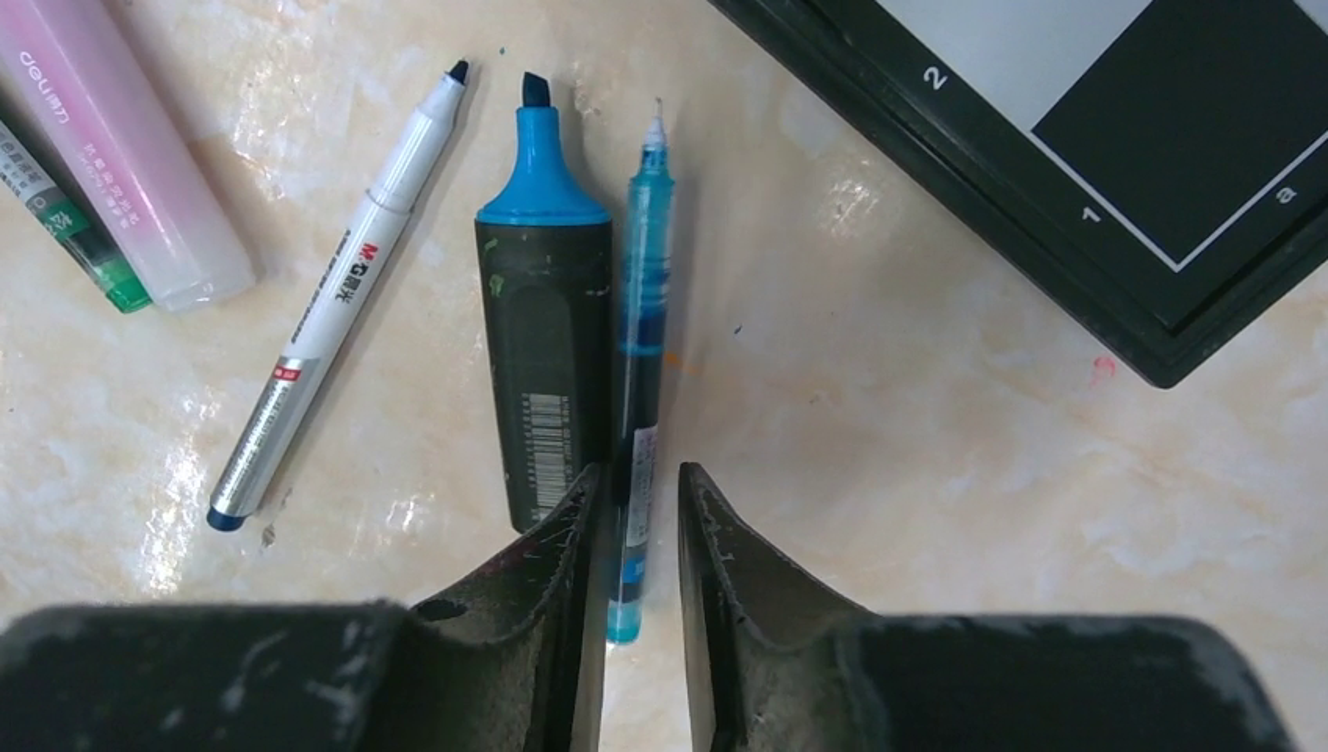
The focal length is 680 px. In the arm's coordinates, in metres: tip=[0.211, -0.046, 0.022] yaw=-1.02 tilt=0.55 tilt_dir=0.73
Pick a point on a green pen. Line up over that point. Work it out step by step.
Green pen: at (52, 207)
Going straight down, the gripper lands at: (648, 467)
Error right in the picture ≈ -0.133 m
Error up in the picture ≈ 0.055 m
Picture right, in the arm's axes = (cos(yaw), sin(yaw)) = (cos(-1.02), sin(-1.02)) = (0.523, -0.852)
Picture up, in the arm's axes = (-sin(yaw), cos(yaw)) = (0.852, 0.523)
Move = error right × picture right + error up × picture up = -0.133 × (0.523, -0.852) + 0.055 × (0.852, 0.523) = (-0.023, 0.142) m
New position = tip + move = (0.211, -0.046) + (-0.023, 0.142) = (0.188, 0.096) m
Distance to move = √((-0.023)² + 0.142²) = 0.144 m
Lined up to begin with (within 0.02 m)? 0.144 ≥ 0.02, so no
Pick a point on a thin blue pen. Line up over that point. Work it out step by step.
Thin blue pen: at (642, 285)
Going straight down, the gripper lands at: (648, 467)
Error right in the picture ≈ 0.000 m
Error up in the picture ≈ 0.042 m
Picture right, in the arm's axes = (cos(yaw), sin(yaw)) = (cos(-1.02), sin(-1.02)) = (0.523, -0.852)
Picture up, in the arm's axes = (-sin(yaw), cos(yaw)) = (0.852, 0.523)
Move = error right × picture right + error up × picture up = 0.000 × (0.523, -0.852) + 0.042 × (0.852, 0.523) = (0.036, 0.022) m
New position = tip + move = (0.211, -0.046) + (0.036, 0.022) = (0.247, -0.024) m
Distance to move = √(0.036² + 0.022²) = 0.042 m
Lined up to begin with (within 0.02 m)? 0.042 ≥ 0.02, so no
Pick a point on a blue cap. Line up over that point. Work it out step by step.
Blue cap: at (223, 524)
Going straight down, the gripper lands at: (648, 467)
Error right in the picture ≈ -0.110 m
Error up in the picture ≈ -0.024 m
Picture right, in the arm's axes = (cos(yaw), sin(yaw)) = (cos(-1.02), sin(-1.02)) = (0.523, -0.852)
Picture up, in the arm's axes = (-sin(yaw), cos(yaw)) = (0.852, 0.523)
Move = error right × picture right + error up × picture up = -0.110 × (0.523, -0.852) + (-0.024) × (0.852, 0.523) = (-0.078, 0.081) m
New position = tip + move = (0.211, -0.046) + (-0.078, 0.081) = (0.133, 0.035) m
Distance to move = √((-0.078)² + 0.081²) = 0.112 m
Lined up to begin with (within 0.02 m)? 0.112 ≥ 0.02, so no
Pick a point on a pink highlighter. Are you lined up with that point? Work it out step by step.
Pink highlighter: at (71, 66)
Going straight down, the gripper lands at: (648, 467)
Error right in the picture ≈ -0.114 m
Error up in the picture ≈ 0.083 m
Picture right, in the arm's axes = (cos(yaw), sin(yaw)) = (cos(-1.02), sin(-1.02)) = (0.523, -0.852)
Picture up, in the arm's axes = (-sin(yaw), cos(yaw)) = (0.852, 0.523)
Move = error right × picture right + error up × picture up = -0.114 × (0.523, -0.852) + 0.083 × (0.852, 0.523) = (0.011, 0.141) m
New position = tip + move = (0.211, -0.046) + (0.011, 0.141) = (0.222, 0.095) m
Distance to move = √(0.011² + 0.141²) = 0.141 m
Lined up (within 0.02 m)? 0.141 ≥ 0.02, so no
